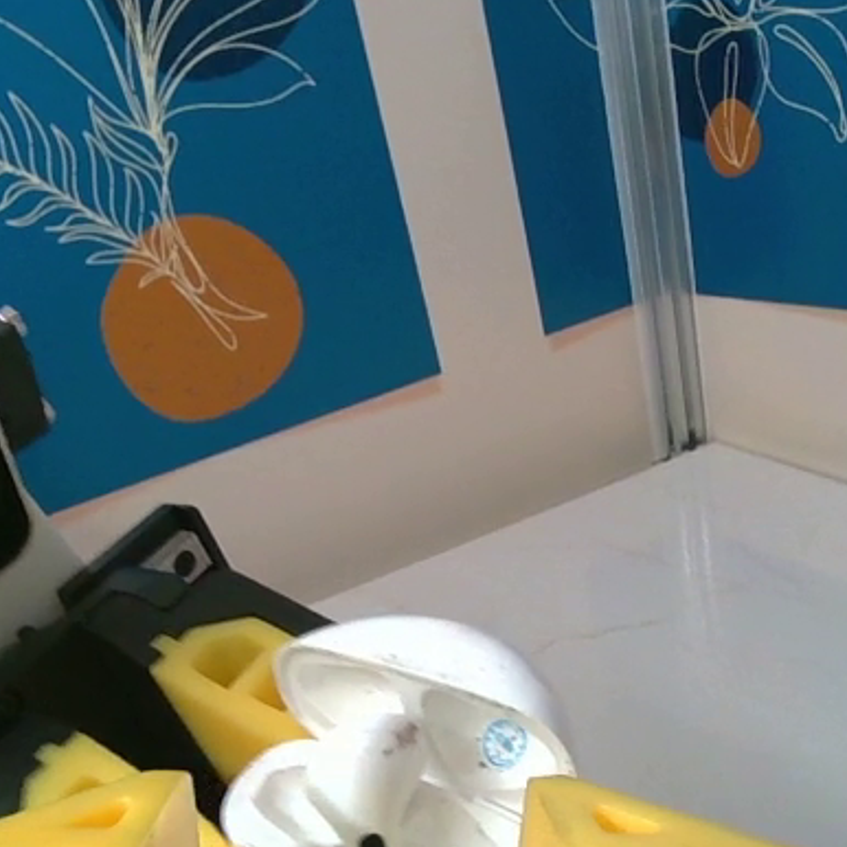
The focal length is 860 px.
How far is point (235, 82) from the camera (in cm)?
64.3
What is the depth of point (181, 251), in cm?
66.6
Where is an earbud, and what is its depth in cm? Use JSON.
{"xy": [367, 764], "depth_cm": 10.8}
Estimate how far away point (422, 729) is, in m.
0.11
